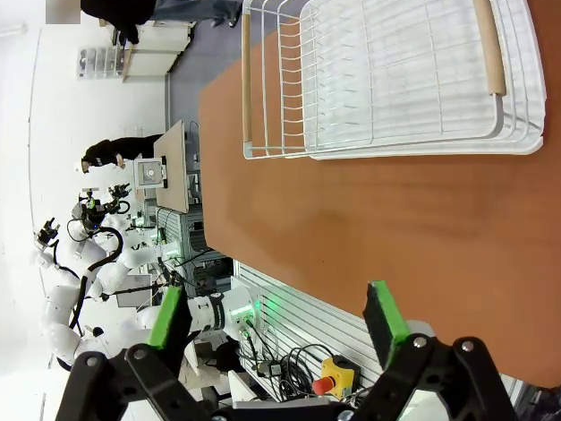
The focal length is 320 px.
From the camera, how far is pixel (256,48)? Approximately 80.1 cm.
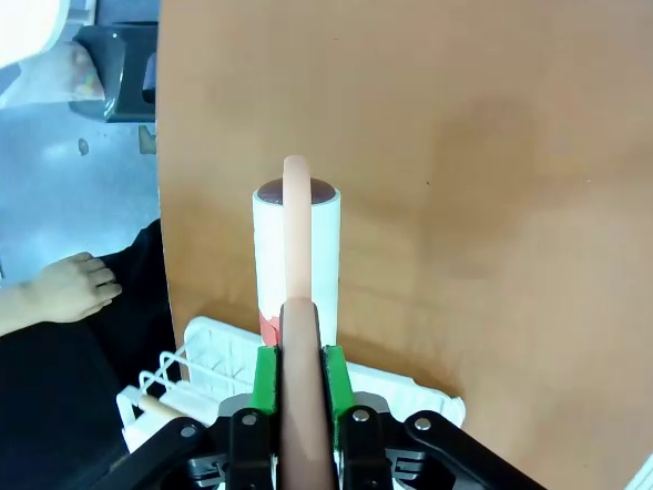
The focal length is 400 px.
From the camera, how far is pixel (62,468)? Approximately 44.1 cm.
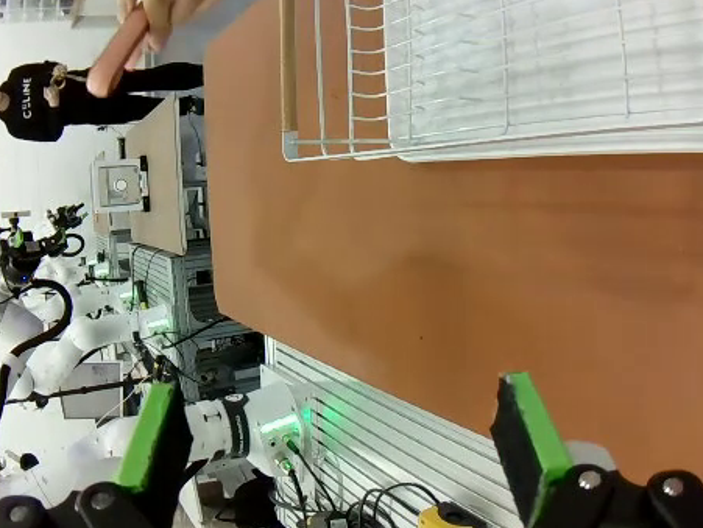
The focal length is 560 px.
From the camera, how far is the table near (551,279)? Approximately 45.5 cm.
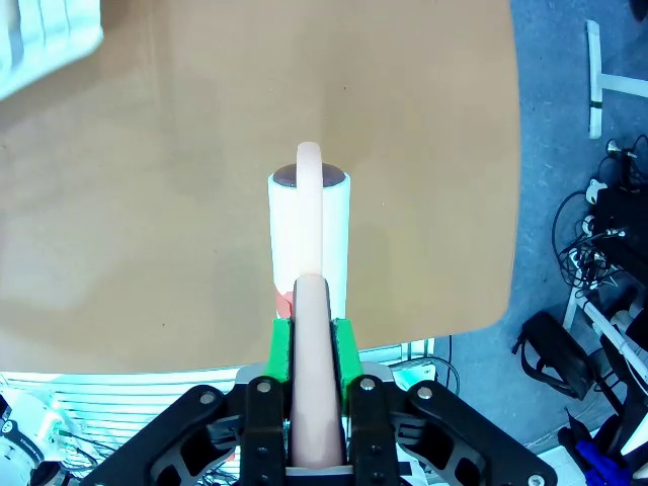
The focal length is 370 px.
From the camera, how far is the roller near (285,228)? Approximately 19.2 cm.
